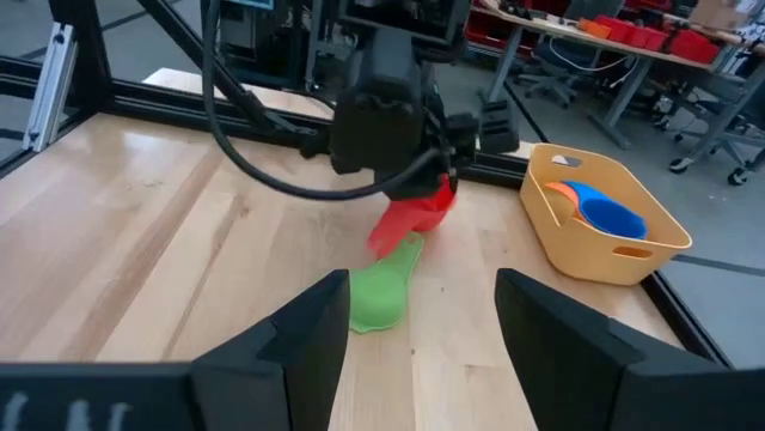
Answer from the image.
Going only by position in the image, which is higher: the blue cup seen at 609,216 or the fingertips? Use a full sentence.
In the image, the blue cup seen at 609,216 appears higher than the fingertips.
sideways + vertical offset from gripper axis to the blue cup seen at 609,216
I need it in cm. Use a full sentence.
It's 26.4 cm right and 10.7 cm down in the gripper's frame.
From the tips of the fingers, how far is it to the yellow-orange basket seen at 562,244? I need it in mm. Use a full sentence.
From the fingertips, the distance to the yellow-orange basket seen at 562,244 comes to 381 mm.
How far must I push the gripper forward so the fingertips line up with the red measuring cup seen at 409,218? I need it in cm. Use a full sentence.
The forward offset of the red measuring cup seen at 409,218 from the gripper's fingertips along the gripper's pointing direction is 26.4 cm.
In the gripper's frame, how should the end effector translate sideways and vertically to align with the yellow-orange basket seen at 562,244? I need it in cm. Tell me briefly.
Go 19.1 cm right and 12.6 cm down.
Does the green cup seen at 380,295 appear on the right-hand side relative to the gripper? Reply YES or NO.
NO
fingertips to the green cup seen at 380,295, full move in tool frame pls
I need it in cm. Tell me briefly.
Shift 1.4 cm left, 12.3 cm down and 19.4 cm forward.
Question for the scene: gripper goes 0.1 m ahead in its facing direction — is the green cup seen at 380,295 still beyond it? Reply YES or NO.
YES
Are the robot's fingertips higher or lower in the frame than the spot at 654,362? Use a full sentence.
In the frame, the robot's fingertips appear higher than the spot at 654,362.
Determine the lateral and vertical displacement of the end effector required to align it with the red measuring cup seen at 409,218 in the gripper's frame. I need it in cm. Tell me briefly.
It's 1.4 cm right and 7.9 cm down.
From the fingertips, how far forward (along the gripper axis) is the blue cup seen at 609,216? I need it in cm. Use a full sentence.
For the fingertips to be even with the blue cup seen at 609,216, the arm must advance 34.6 cm.
